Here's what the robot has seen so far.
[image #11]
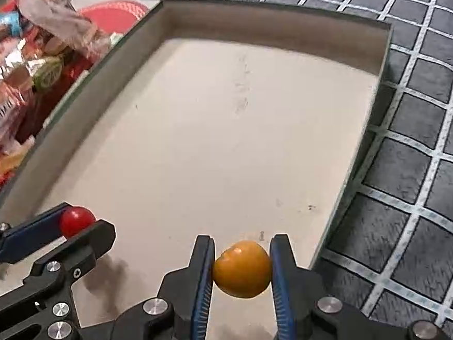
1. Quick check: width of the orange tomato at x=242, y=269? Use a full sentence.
A gripper closing on the orange tomato at x=242, y=269 needs an opening of about 2.2 cm.
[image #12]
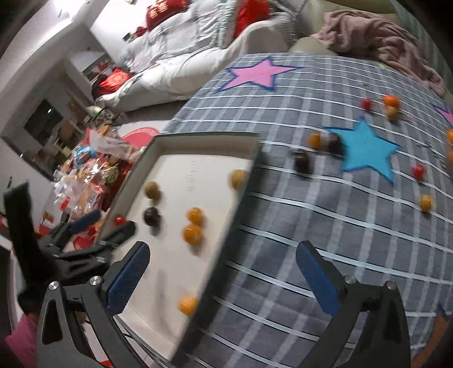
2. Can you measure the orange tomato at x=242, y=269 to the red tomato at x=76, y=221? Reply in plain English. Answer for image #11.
Straight-line distance, the orange tomato at x=242, y=269 to the red tomato at x=76, y=221: 10.4 cm.
